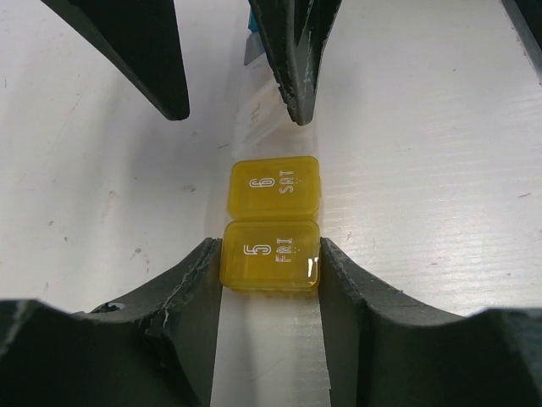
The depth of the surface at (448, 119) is 16.7 centimetres.
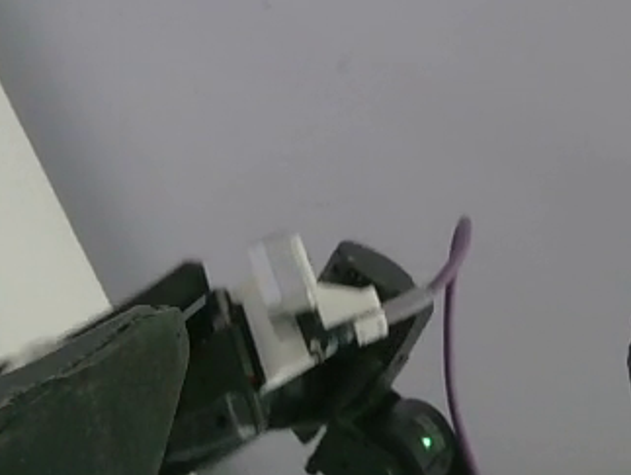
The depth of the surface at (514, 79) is 67.5 centimetres.
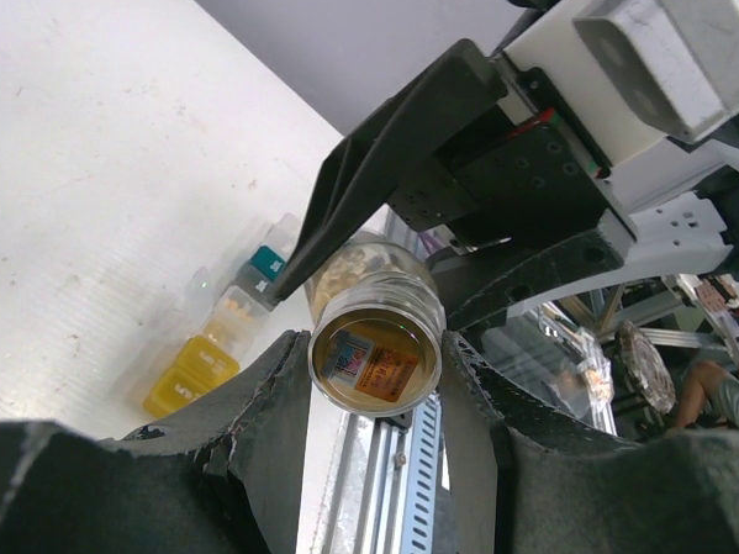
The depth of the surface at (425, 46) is 60.9 centimetres.
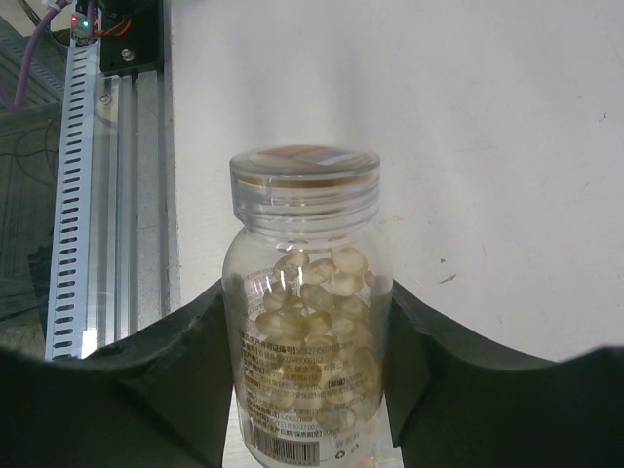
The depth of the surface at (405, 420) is 10.1 centimetres.
